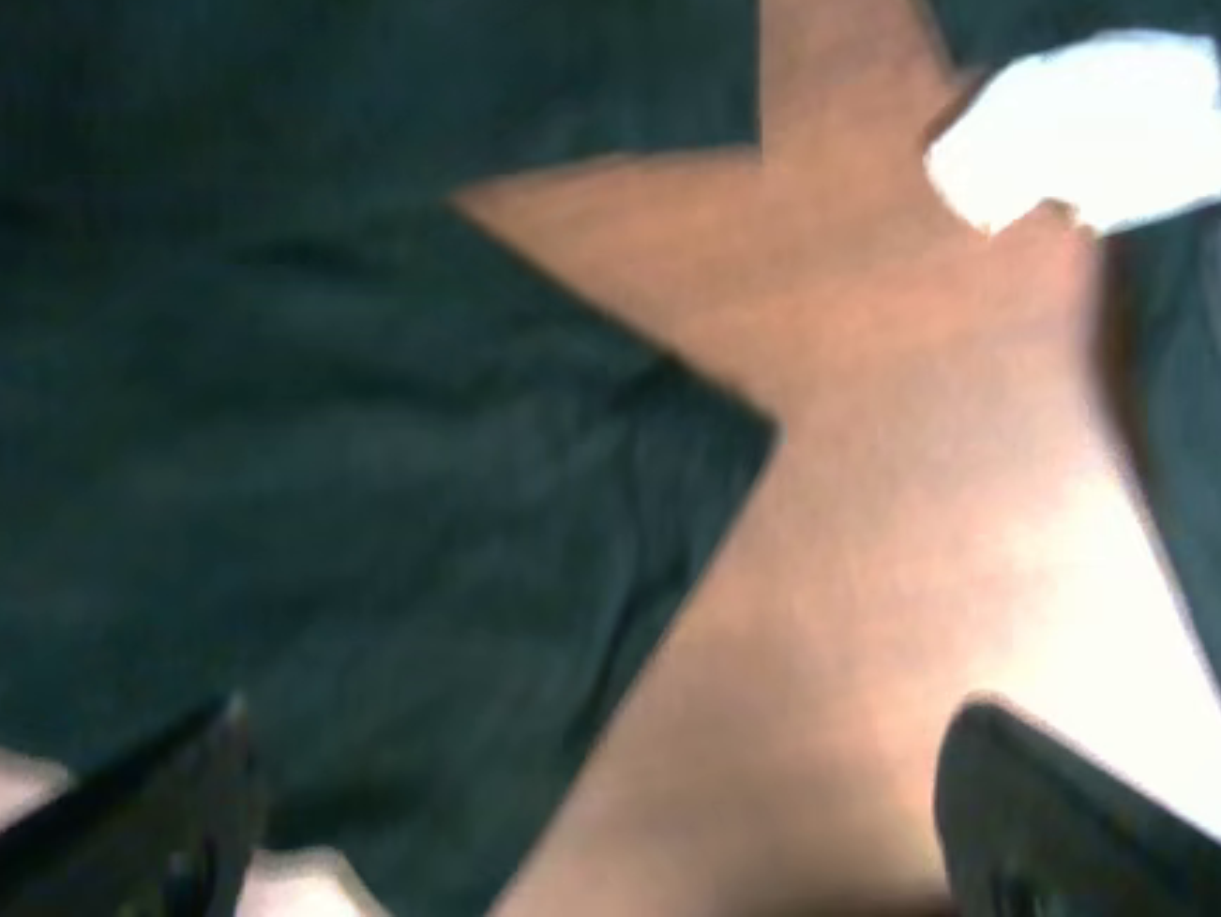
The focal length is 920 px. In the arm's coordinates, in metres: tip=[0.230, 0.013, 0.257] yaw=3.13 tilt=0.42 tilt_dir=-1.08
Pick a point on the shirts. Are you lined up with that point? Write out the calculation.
Shirts: pixel (651, 468)
Going straight down, the gripper lands at: (746, 451)
Gap right in the picture ~ -0.038 m
Gap up in the picture ~ -0.008 m
Picture right, in the arm's axes = (cos(yaw), sin(yaw)) = (cos(3.13), sin(3.13)) = (-1.000, 0.012)
Picture up, in the arm's axes = (-sin(yaw), cos(yaw)) = (-0.012, -1.000)
Move = gap right * picture right + gap up * picture up = -0.038 * (-1.000, 0.012) + (-0.008) * (-0.012, -1.000) = (0.038, 0.008) m
Goal = tip + move = (0.230, 0.013) + (0.038, 0.008) = (0.268, 0.021) m
Length of the move = sqrt(0.038**2 + 0.008**2) = 0.039 m
Lined up (within 0.02 m)? 0.039 >= 0.02, so no
